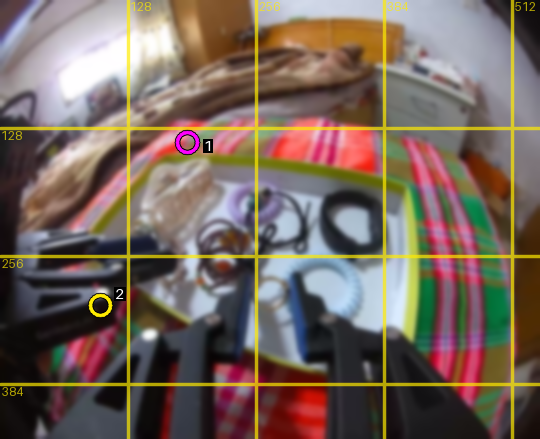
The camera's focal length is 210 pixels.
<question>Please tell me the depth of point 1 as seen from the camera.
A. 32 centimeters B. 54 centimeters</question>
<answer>A.</answer>
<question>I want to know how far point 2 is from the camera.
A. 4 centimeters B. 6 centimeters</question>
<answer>B.</answer>
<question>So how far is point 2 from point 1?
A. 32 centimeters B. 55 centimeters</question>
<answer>A.</answer>
